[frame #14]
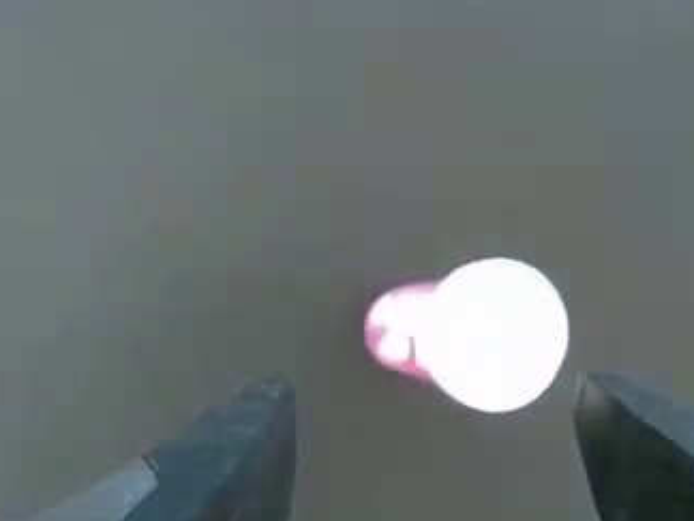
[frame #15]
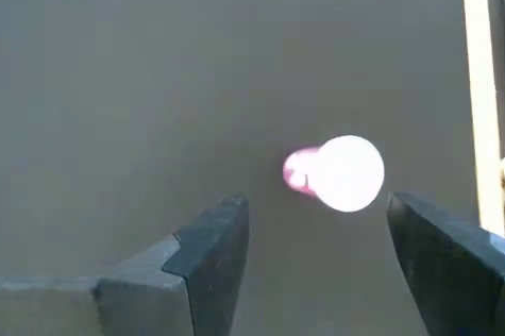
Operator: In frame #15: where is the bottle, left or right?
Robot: Right.
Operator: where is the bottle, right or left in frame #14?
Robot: Right.
